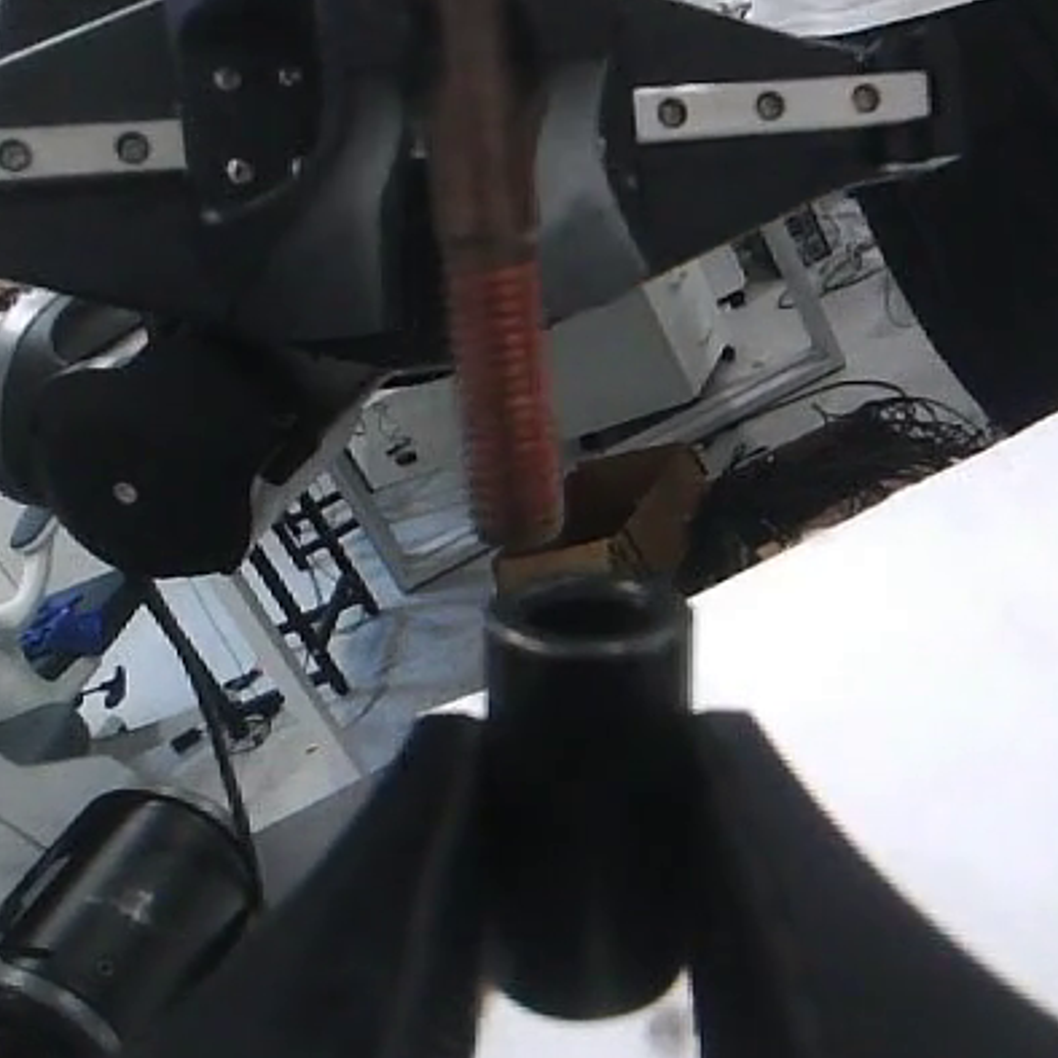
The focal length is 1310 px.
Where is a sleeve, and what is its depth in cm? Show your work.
Position in the image: (586, 801)
Endpoints: (588, 575), (588, 1019)
Size in pixels = 1019 - 575 = 444 px
Real size ≈ 3.6 cm
Distance = focal length × real size / size in pixels = 1310 × 3.6 / 444 = 10.6 cm
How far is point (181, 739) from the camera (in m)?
2.819
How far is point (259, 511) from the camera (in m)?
0.313
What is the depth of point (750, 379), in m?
3.068
